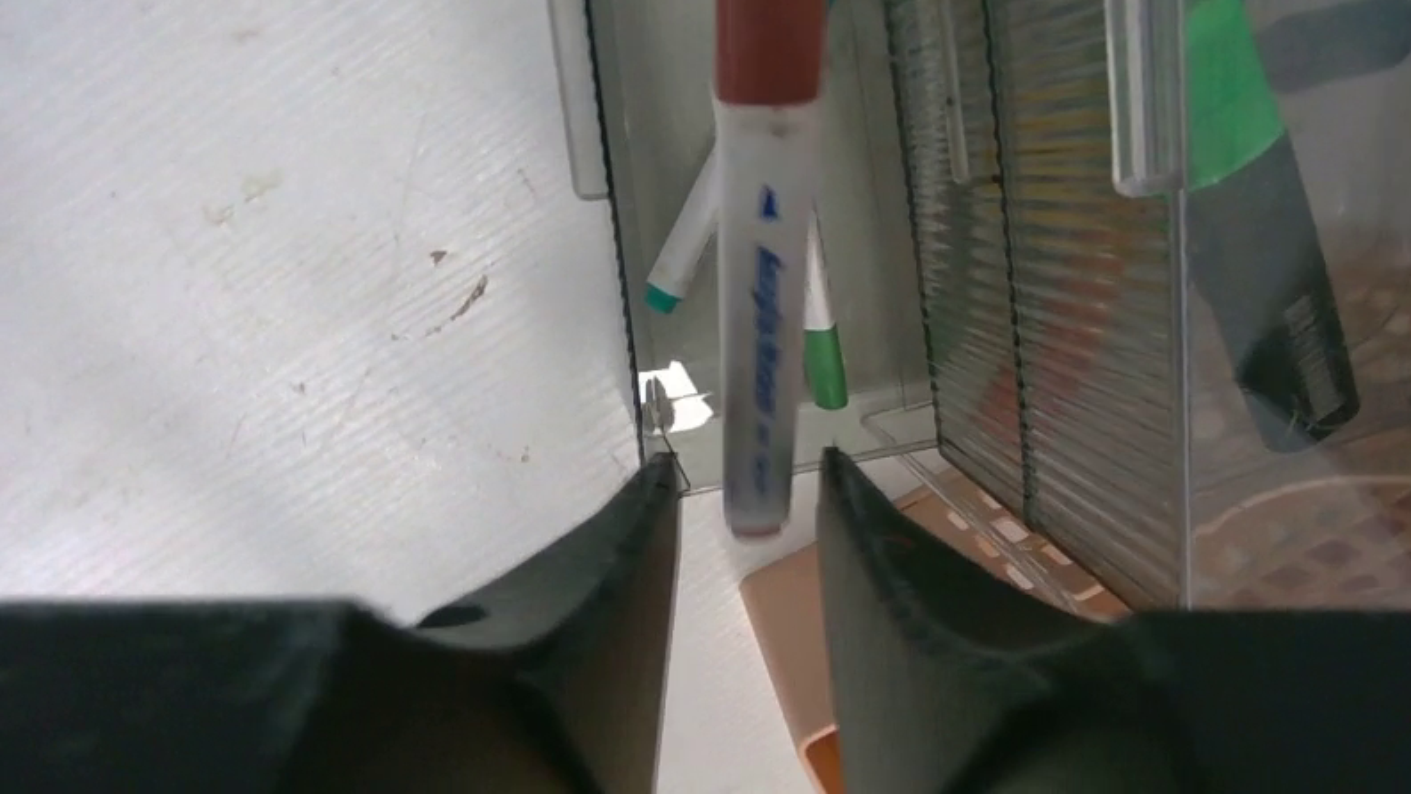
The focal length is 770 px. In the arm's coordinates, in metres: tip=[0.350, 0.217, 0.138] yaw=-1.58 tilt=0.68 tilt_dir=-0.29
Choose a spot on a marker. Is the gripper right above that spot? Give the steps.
Marker: at (694, 228)
Where the gripper would land: (678, 345)
Error right in the image ≈ 0.007 m
Error up in the image ≈ 0.039 m
Image right, in the arm's axes = (cos(yaw), sin(yaw)) = (cos(-1.58), sin(-1.58)) = (-0.009, -1.000)
Image up, in the arm's axes = (-sin(yaw), cos(yaw)) = (1.000, -0.009)
Move = error right · image right + error up · image up = 0.007 · (-0.009, -1.000) + 0.039 · (1.000, -0.009) = (0.039, -0.007) m
Target = tip + move = (0.350, 0.217) + (0.039, -0.007) = (0.389, 0.210) m
Length of the move = √(0.039² + (-0.007)²) = 0.040 m
Lined up (within 0.02 m)? 0.040 ≥ 0.02, so no
